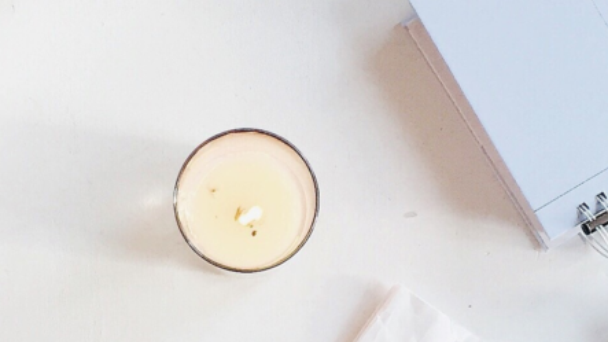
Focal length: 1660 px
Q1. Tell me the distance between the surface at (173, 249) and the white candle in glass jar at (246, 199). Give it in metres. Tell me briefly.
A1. Best guess: 0.056 metres.

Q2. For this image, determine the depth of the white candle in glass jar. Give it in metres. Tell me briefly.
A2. Around 1.035 metres.

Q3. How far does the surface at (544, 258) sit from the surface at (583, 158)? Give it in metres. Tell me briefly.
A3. 0.073 metres

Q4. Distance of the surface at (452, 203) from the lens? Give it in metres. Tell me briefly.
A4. The depth is 1.043 metres.

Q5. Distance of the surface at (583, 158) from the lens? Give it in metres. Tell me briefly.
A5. It's roughly 1.016 metres from the lens.

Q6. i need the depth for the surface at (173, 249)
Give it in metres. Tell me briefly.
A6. The camera is 1.040 metres from the surface at (173, 249).

